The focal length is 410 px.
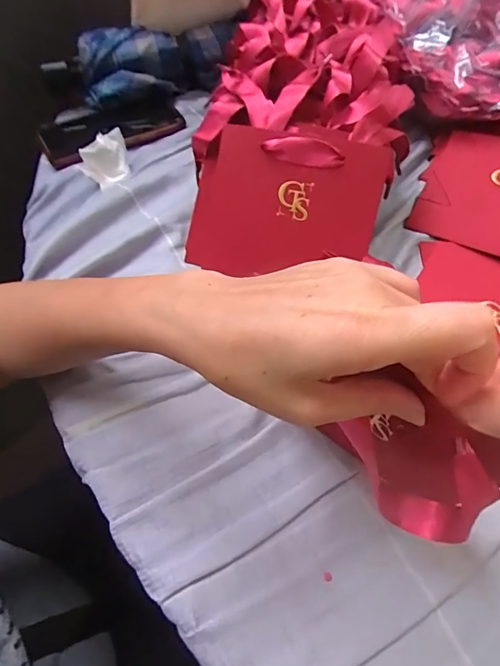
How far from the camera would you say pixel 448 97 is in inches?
16.67

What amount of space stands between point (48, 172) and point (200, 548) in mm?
404

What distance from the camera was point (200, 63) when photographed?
0.49 metres

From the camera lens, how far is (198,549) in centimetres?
25.8

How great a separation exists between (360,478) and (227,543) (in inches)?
3.97

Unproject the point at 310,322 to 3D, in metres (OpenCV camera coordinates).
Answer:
(0.022, -0.004, 0.149)

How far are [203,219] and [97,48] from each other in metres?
0.27

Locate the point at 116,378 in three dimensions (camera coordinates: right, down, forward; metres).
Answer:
(-0.104, 0.035, 0.317)

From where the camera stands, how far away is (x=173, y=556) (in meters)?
0.26

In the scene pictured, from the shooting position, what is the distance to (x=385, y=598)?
248mm

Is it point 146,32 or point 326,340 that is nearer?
point 326,340

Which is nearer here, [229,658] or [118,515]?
[229,658]

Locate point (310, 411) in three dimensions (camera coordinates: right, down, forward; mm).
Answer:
(25, 32, 166)

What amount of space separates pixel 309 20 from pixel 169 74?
0.582 feet

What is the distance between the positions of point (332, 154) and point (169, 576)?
12.69 inches

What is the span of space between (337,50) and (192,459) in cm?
40.7

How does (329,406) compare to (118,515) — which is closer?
(329,406)

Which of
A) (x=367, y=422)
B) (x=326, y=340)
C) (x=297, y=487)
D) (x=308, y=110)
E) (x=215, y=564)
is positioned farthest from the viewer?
(x=308, y=110)

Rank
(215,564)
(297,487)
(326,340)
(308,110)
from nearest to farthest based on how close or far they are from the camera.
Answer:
(326,340) < (215,564) < (297,487) < (308,110)

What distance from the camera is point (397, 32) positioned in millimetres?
441

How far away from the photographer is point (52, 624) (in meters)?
0.33

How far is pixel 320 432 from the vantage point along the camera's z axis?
0.30 m

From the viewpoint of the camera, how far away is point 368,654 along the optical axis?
23.3cm
